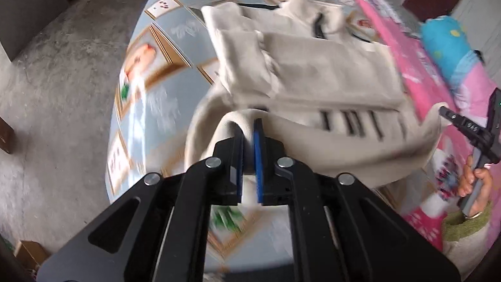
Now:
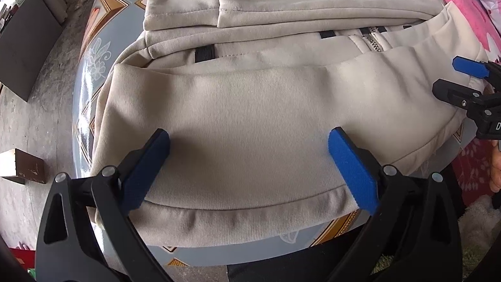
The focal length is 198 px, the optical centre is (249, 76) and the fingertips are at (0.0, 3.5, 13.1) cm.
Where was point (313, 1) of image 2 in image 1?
[320, 88]
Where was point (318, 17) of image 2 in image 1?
[321, 102]
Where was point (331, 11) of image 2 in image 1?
[329, 98]
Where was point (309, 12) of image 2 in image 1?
[317, 97]
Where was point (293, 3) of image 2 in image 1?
[309, 88]
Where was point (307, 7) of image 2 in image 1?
[316, 93]
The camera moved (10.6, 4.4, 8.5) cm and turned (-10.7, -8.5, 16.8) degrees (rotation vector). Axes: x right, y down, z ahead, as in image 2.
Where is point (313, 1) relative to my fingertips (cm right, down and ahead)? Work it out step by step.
In image 1: (320, 88)
Lens distortion: too large to triangulate
Estimated depth ≈ 16.6 cm
Right of the camera ≈ 5.9 cm
Down from the camera ≈ -6.9 cm
Offset = (right, down, depth) - fingertips = (5.9, -6.9, 16.6) - (0.0, 3.5, 13.1) = (5.9, -10.4, 3.5) cm
Between the fingers? no
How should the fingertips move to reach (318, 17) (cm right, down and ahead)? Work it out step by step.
In image 1: (321, 102)
Lens distortion: too large to triangulate
Estimated depth ≈ 15.8 cm
Right of the camera ≈ 6.0 cm
Down from the camera ≈ -5.1 cm
Offset = (right, down, depth) - fingertips = (6.0, -5.1, 15.8) - (0.0, 3.5, 13.1) = (6.0, -8.6, 2.7) cm
Between the fingers? no
